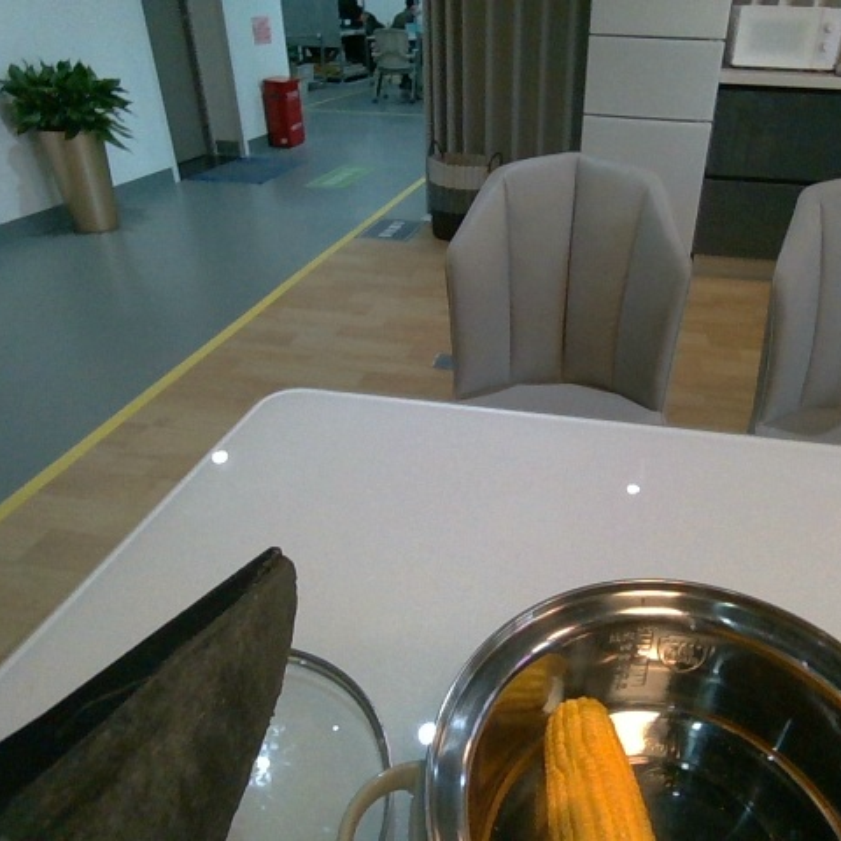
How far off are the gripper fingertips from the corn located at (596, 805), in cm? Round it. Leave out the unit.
25
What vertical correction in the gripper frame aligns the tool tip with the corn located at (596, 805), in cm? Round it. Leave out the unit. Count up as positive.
-22
